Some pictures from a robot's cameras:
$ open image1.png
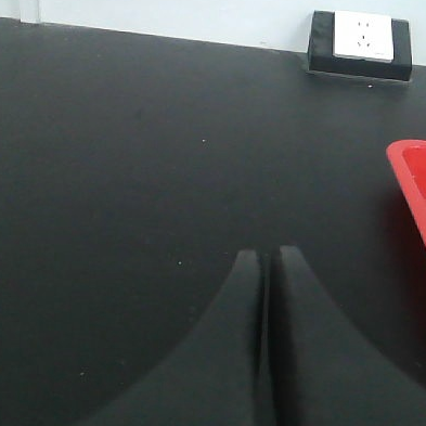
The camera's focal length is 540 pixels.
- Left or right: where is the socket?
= right
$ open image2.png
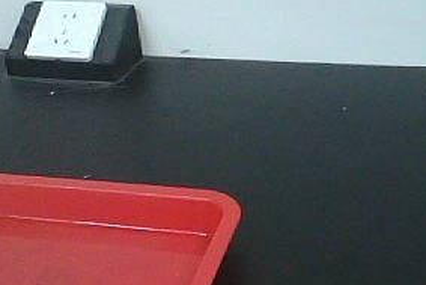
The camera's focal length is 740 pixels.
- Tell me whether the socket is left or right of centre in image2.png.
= left
